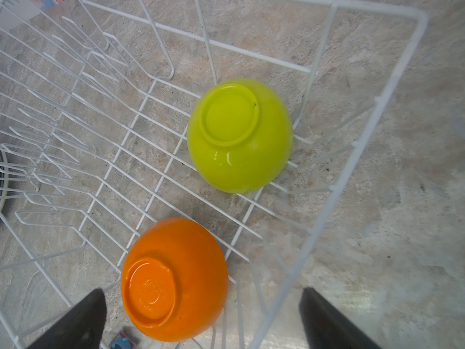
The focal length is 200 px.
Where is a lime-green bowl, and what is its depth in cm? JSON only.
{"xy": [240, 125], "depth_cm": 17.1}
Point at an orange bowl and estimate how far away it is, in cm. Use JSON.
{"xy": [175, 281], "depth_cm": 17.4}
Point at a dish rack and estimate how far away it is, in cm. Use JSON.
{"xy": [81, 93], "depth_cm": 36.4}
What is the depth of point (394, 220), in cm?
19.3
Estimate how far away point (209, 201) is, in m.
0.253
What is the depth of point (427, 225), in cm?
18.4
